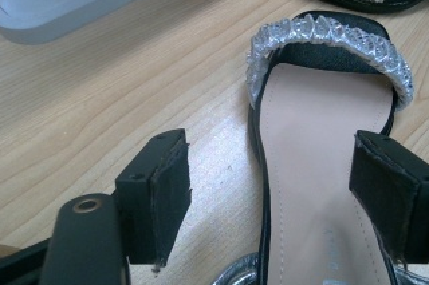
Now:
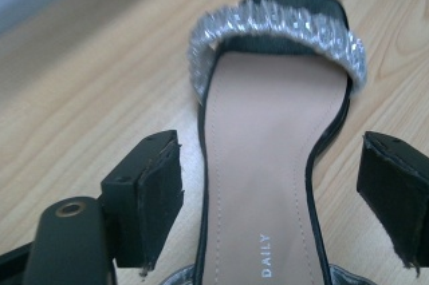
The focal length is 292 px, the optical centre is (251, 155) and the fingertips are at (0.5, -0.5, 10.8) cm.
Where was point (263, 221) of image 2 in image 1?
[324, 216]
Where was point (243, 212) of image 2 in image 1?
[303, 206]
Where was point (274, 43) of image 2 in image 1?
[327, 56]
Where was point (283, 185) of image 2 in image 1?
[340, 185]
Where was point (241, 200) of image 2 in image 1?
[301, 195]
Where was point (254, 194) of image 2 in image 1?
[313, 191]
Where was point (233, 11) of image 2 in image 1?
[295, 22]
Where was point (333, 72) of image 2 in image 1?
[378, 89]
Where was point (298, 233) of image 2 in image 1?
[359, 231]
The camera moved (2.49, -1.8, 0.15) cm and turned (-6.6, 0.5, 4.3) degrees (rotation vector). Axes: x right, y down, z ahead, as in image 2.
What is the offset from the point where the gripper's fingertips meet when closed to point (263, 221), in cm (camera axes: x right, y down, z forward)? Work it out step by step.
In image 1: (324, 216)
Lens distortion: small
Without the rotation = (324, 216) rotated by (6.6, -0.5, -4.3) degrees = (323, 176)
Disparity in x = 323 − 263 = 60 px
Pixels from centre = 323 − 251 = 72 px
Depth = (focal length × move right − pixels from centre × move ahead) / disparity = (292 × 2.49 − 72 × 0.15) / 60 = (727.08 − 10.8) / 60 = 716.28 / 60 = 11.9 cm
Right of the camera = (x − centre x) × depth / focal length = (263 − 251) × 11.9 / 292 = 0.5 cm
Down from the camera = (y − centre y) × depth / focal length = (221 − 155) × 11.9 / 292 = 2.7 cm
Offset = (right, down, depth) − fingertips = (0.5, 2.7, 11.9) − (0.5, -0.5, 10.8) = (0.0, 3.2, 1.1) cm
Is that point where the fingertips would close? no
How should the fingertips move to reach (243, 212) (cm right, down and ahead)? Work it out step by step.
In image 1: (303, 206)
Lens distortion: small
Without the rotation = (303, 206) rotated by (6.6, -0.5, -4.3) degrees = (302, 168)
Disparity in x = 302 − 243 = 59 px
Pixels from centre = 302 − 251 = 51 px
Depth = (focal length × move right − pixels from centre × move ahead) / disparity = (292 × 2.49 − 51 × 0.15) / 59 = (727.08 − 7.65) / 59 = 719.43 / 59 = 12.2 cm
Right of the camera = (x − centre x) × depth / focal length = (243 − 251) × 12.2 / 292 = -0.3 cm
Down from the camera = (y − centre y) × depth / focal length = (212 − 155) × 12.2 / 292 = 2.4 cm
Offset = (right, down, depth) − fingertips = (-0.3, 2.4, 12.2) − (0.5, -0.5, 10.8) = (-0.8, 2.9, 1.4) cm
Is that point where the fingertips would close? no
